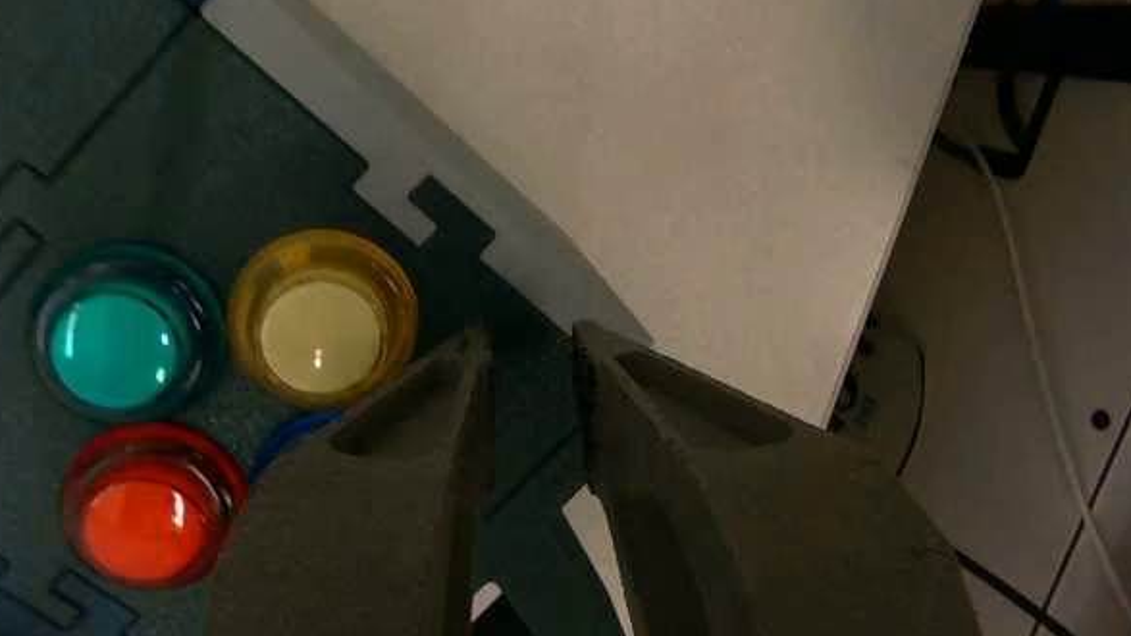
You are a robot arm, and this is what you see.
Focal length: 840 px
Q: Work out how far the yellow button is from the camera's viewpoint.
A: ~14.1 cm
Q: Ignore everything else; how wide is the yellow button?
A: ~3.2 cm
